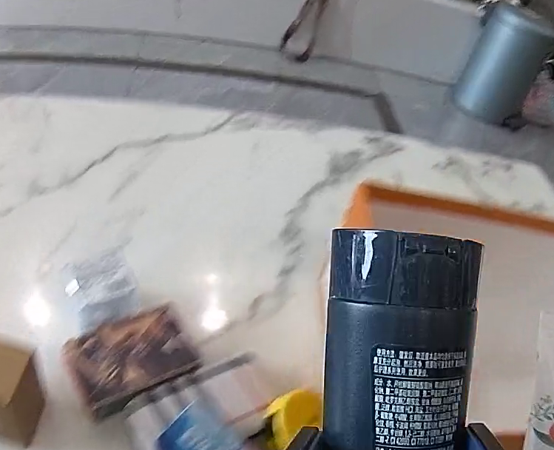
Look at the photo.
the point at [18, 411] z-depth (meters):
0.308
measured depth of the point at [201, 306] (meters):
0.454
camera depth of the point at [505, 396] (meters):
0.439
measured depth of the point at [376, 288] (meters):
0.116
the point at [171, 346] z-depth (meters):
0.390
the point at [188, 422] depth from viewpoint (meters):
0.333
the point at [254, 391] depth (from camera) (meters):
0.378
